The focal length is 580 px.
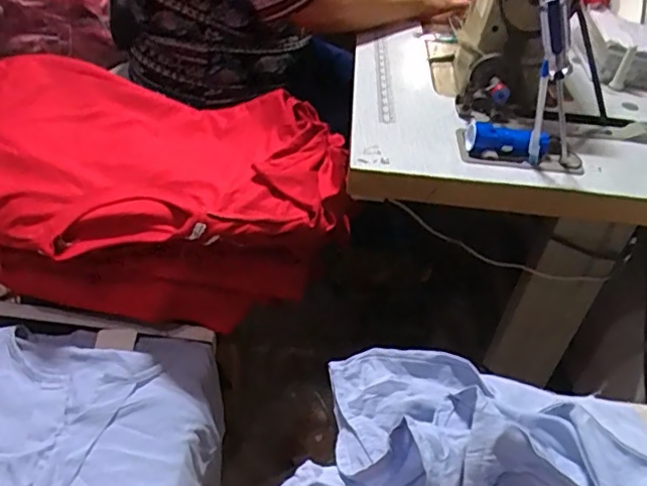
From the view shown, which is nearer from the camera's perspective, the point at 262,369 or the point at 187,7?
the point at 187,7

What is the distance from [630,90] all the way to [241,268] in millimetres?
665

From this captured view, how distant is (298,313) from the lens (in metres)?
1.48

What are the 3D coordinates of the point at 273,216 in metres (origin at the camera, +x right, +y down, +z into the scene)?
(-0.063, -0.034, 0.728)

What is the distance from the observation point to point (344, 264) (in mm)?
1424

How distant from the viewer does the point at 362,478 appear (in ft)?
1.13

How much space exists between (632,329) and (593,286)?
254mm

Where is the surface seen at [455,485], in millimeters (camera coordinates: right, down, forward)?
(74, 136, 326)

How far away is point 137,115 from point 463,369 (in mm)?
636

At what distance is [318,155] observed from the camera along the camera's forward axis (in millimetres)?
813

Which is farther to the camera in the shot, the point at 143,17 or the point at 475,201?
the point at 143,17

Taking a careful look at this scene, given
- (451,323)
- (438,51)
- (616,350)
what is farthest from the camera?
(451,323)

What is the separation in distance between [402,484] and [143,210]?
0.49 m

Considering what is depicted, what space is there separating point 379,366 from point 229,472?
745 mm

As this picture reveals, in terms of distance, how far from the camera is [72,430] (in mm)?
660

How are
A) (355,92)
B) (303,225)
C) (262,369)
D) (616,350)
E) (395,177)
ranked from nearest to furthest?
(395,177)
(303,225)
(355,92)
(616,350)
(262,369)

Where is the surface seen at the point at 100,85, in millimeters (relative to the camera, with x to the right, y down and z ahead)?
(-324, -229, 842)

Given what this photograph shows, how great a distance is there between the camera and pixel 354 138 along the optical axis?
0.73m

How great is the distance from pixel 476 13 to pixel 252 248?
1.493ft

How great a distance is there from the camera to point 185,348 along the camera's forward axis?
0.77 metres

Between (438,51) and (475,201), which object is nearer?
(475,201)

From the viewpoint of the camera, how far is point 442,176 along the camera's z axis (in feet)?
2.25

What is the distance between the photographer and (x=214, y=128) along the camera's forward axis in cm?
90.2
